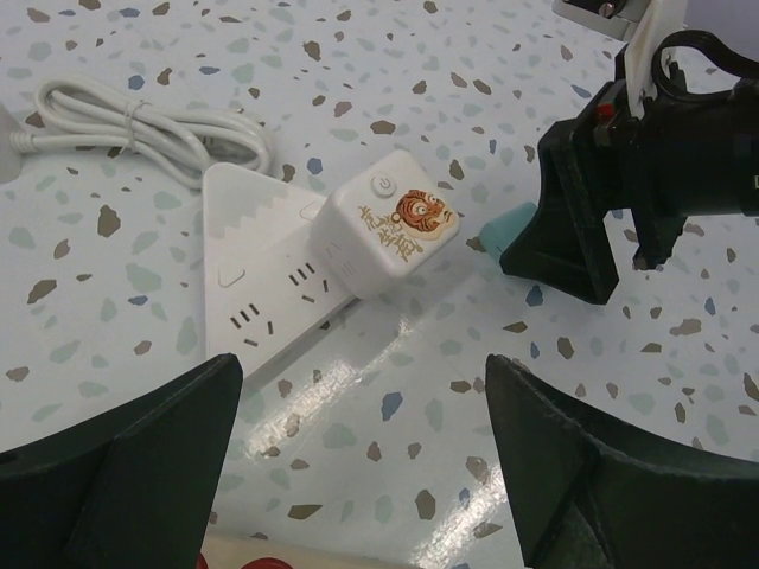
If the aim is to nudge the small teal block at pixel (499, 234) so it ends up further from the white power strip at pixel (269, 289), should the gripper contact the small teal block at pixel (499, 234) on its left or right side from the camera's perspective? left
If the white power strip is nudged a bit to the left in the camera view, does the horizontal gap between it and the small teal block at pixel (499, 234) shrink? no
